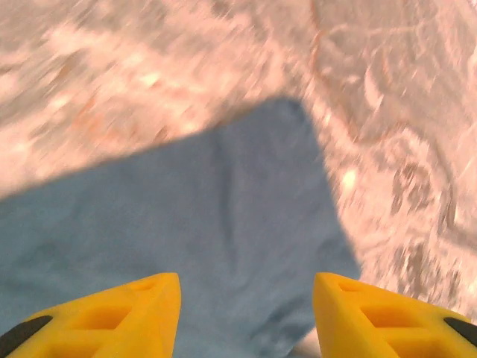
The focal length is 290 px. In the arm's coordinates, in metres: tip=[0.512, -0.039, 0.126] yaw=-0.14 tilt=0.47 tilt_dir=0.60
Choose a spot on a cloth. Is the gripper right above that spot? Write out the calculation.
Cloth: pixel (227, 208)
Spot straight below the gripper: (189, 212)
Error right in the image ≈ 0.025 m
Error up in the image ≈ 0.000 m
Image right, in the arm's axes = (cos(yaw), sin(yaw)) = (cos(-0.14), sin(-0.14)) = (0.990, -0.140)
Image up, in the arm's axes = (-sin(yaw), cos(yaw)) = (0.140, 0.990)
Move = error right · image right + error up · image up = 0.025 · (0.990, -0.140) + 0.000 · (0.140, 0.990) = (0.025, -0.004) m
Target = tip + move = (0.512, -0.039) + (0.025, -0.004) = (0.537, -0.043) m
Length of the move = √(0.025² + (-0.004)²) = 0.025 m
Lined up (within 0.02 m)? 0.025 ≥ 0.02, so no
